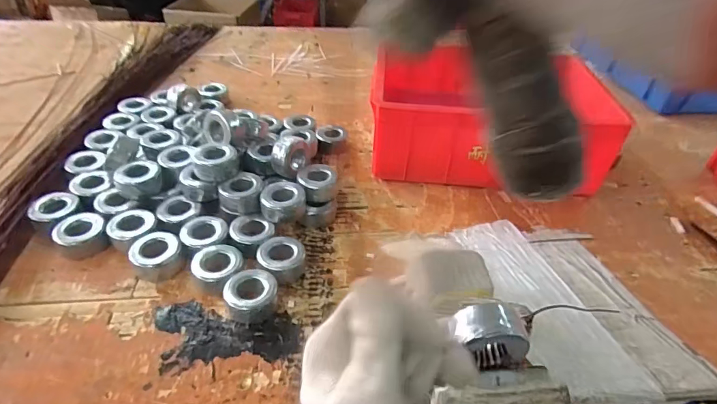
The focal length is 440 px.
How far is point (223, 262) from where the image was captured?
56.3 centimetres

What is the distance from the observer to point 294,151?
2.284 ft

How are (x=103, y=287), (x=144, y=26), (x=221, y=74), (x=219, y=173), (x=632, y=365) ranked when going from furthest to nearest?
(x=144, y=26)
(x=221, y=74)
(x=219, y=173)
(x=103, y=287)
(x=632, y=365)

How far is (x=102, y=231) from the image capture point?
0.593 meters

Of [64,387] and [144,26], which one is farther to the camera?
[144,26]

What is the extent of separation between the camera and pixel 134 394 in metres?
0.453

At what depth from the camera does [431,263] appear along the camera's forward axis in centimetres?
45.6

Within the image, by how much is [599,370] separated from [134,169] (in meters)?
0.671

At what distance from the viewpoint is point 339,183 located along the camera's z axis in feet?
2.492

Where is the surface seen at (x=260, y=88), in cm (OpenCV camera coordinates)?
(-23.8, -27.6, 106.5)

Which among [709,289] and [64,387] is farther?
[709,289]

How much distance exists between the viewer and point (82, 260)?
58.0 cm

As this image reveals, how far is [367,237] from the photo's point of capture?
25.78 inches

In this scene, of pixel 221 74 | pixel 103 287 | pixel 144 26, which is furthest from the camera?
pixel 144 26

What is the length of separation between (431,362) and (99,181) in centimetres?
62.6

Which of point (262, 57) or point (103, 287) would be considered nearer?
point (103, 287)

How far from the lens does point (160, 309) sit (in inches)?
20.89

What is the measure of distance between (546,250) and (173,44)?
1.064 m

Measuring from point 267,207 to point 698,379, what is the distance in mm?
559

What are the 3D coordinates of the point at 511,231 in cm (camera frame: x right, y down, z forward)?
(23.8, 4.5, 68.0)

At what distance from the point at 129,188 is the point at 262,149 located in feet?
0.676

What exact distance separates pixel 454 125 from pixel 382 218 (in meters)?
0.196

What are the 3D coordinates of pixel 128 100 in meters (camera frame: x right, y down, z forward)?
(-0.464, -0.204, 0.883)
